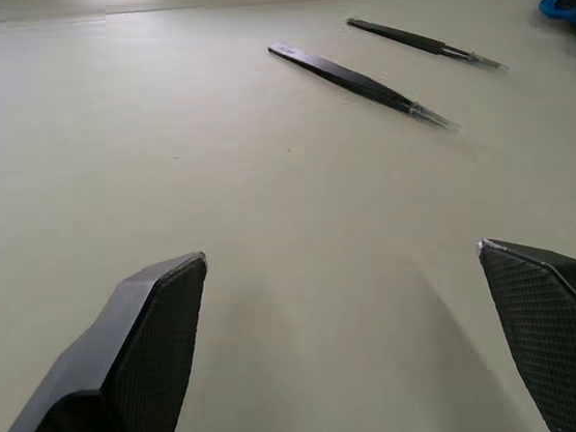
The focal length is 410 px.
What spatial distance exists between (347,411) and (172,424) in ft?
0.153

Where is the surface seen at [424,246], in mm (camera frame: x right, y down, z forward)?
(48, 11, 142)

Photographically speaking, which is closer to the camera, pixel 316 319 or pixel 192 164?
pixel 316 319

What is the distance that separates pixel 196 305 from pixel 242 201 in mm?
68

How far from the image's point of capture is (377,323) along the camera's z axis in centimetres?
12.0

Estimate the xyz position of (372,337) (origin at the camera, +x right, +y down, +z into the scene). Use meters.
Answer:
(0.025, 0.035, 0.117)

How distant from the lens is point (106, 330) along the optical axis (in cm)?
6.4

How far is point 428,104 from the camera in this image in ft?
0.704

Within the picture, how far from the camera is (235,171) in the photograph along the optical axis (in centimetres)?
17.0

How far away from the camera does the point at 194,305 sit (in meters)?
0.093

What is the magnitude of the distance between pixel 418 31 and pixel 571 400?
0.903 feet

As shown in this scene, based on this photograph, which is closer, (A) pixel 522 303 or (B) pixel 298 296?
(A) pixel 522 303

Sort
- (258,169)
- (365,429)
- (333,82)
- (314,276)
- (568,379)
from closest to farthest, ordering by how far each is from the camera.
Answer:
(568,379), (365,429), (314,276), (258,169), (333,82)

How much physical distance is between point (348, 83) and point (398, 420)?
0.173m

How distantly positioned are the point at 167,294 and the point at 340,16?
28.5 cm

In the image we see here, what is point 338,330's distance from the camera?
0.387ft

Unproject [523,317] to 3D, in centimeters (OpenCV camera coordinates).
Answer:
(4.8, 2.1, 8.1)

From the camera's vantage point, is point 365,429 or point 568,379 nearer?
point 568,379

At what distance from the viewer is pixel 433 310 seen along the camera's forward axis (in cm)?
12.3

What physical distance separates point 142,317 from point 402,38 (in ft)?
0.859

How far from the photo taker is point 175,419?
0.077 m

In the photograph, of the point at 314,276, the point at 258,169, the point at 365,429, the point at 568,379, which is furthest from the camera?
the point at 258,169

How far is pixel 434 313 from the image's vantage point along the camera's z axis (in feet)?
0.401
